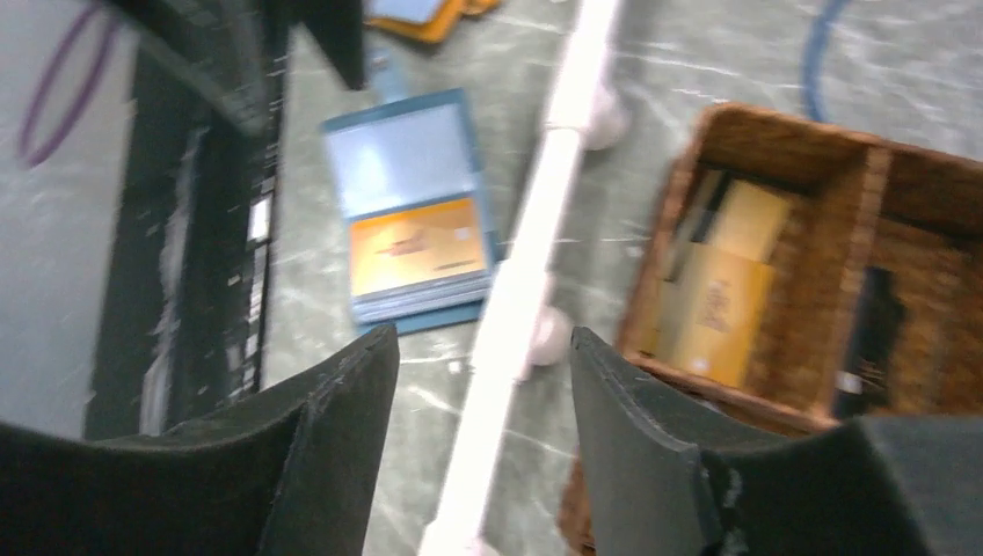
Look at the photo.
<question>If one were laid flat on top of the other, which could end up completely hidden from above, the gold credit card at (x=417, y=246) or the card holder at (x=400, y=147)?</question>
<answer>The gold credit card.</answer>
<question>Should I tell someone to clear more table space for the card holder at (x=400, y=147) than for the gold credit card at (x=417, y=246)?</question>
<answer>Yes.</answer>
